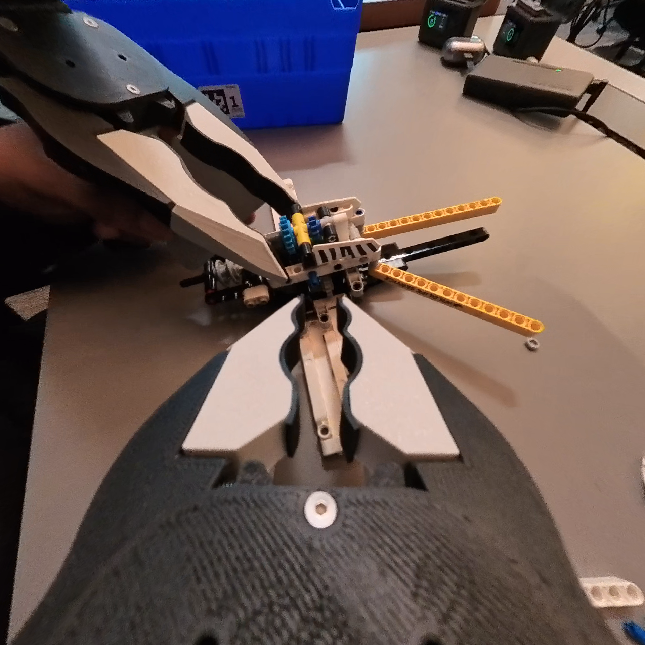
Guess how far point (15, 317) is from the lens. Tell me briefly. Looking through the camera, point (15, 317) is about 29.0 cm away.
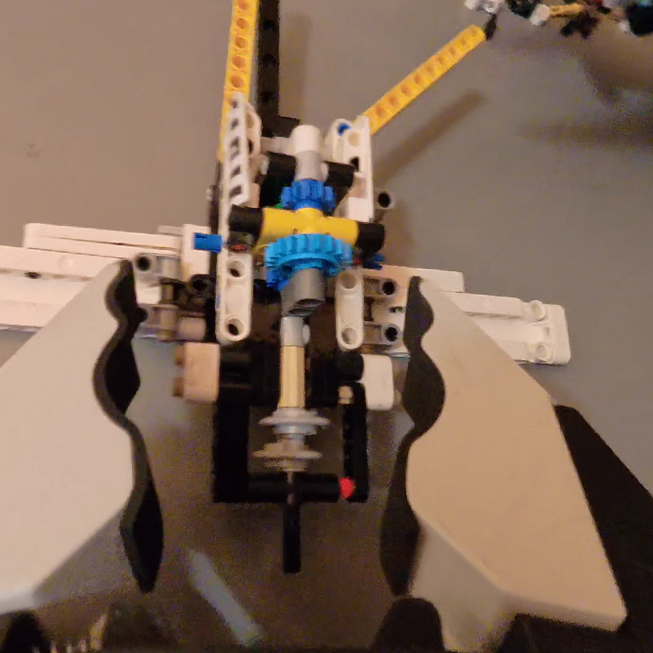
Guess how far point (373, 573) is from the lens. Tell me briefly. Looking through the camera, point (373, 573) is about 16.4 cm away.
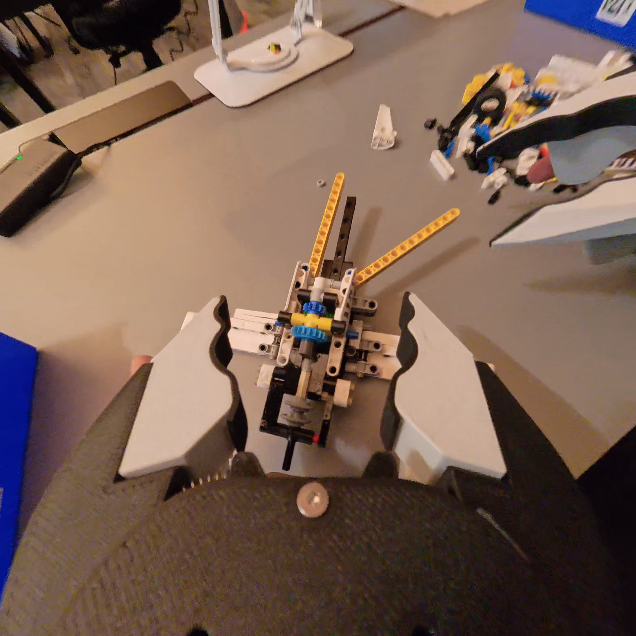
Guess how far point (420, 87) is from the lens. Tell me briefly. Looking through the camera, point (420, 87) is about 34.9 cm away.
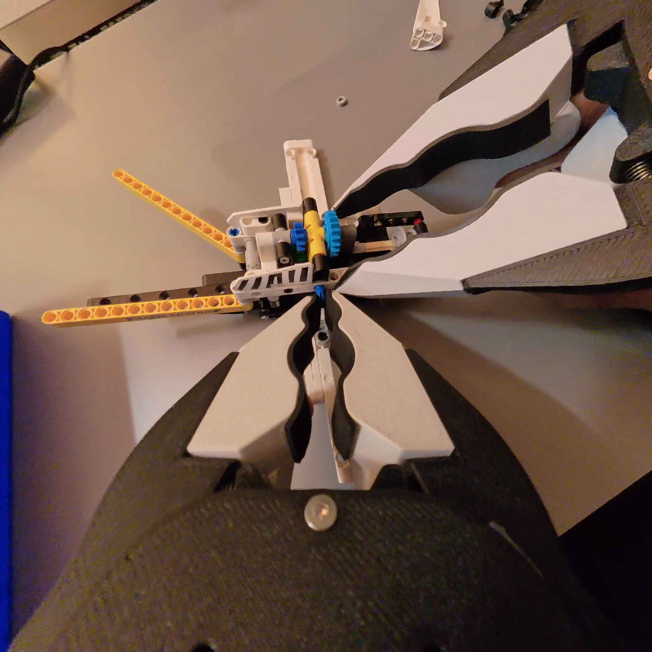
Guess how far point (73, 540) is from the lens. Tell me briefly. Looking through the camera, point (73, 540) is about 16.0 cm away.
